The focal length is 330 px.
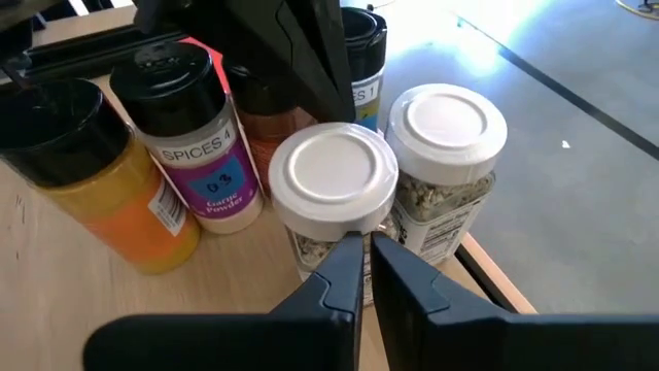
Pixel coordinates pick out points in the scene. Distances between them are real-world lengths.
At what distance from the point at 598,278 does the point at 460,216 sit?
47.76 inches

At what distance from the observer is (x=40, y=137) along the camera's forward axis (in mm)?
123

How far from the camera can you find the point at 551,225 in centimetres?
116.5

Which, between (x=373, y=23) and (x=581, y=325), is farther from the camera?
(x=373, y=23)

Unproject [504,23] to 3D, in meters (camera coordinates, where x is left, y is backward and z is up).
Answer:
(-1.022, -2.011, 1.000)

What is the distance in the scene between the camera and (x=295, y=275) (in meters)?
0.203

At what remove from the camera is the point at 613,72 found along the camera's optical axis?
5.497ft

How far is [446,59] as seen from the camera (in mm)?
1800

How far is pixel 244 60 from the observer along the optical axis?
0.120 metres

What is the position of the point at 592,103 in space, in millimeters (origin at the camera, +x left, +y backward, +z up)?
(-1197, -1540, 392)

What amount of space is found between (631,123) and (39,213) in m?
1.971

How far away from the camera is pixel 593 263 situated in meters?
1.075

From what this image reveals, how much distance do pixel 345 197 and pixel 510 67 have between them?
77.39 inches

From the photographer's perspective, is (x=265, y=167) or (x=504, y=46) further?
(x=504, y=46)

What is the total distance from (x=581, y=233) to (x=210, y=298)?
52.11 inches

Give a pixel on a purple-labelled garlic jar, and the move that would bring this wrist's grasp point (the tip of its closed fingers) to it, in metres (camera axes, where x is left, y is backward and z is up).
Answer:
[196,155], offset (0.078, -0.052, 0.034)

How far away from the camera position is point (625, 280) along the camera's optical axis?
40.88 inches

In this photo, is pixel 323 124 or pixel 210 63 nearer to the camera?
pixel 323 124
